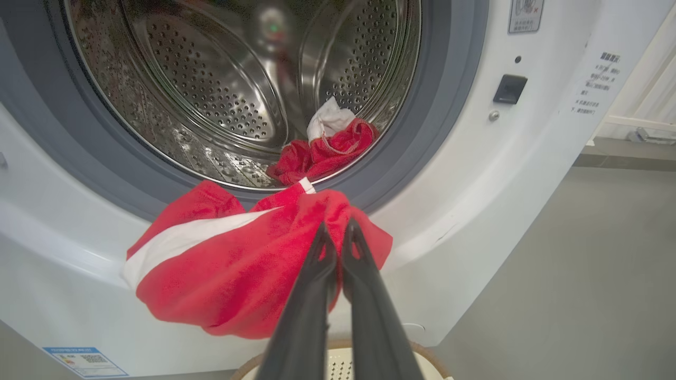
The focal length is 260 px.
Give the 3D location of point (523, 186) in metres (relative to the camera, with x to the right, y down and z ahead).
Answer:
(0.183, -0.018, 0.251)

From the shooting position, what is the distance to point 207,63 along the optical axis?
47.8 cm

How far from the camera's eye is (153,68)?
46.7 centimetres

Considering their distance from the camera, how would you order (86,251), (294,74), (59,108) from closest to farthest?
1. (59,108)
2. (86,251)
3. (294,74)

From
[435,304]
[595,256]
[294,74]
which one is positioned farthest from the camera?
[595,256]

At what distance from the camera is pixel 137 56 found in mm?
445

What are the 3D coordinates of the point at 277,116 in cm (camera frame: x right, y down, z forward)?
(-13.1, -18.6, 54.4)

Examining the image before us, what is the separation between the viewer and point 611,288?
666mm

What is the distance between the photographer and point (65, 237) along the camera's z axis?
0.723ft

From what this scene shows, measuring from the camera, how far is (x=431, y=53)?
0.202 metres

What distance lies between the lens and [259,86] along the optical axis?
1.669 ft

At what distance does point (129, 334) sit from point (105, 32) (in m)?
0.445

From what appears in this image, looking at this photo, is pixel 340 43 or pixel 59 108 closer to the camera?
pixel 59 108

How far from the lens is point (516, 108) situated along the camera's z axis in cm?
21.5

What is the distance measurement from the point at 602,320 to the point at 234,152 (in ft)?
3.123

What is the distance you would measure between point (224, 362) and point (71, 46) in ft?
1.397

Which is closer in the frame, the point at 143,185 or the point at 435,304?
the point at 143,185

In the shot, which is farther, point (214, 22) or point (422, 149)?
point (214, 22)

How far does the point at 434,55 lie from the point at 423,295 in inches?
11.50

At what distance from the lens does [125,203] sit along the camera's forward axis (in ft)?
0.709

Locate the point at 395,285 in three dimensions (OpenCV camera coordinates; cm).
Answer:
(7.1, 10.3, 32.4)

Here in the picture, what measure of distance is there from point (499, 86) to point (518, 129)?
0.047m
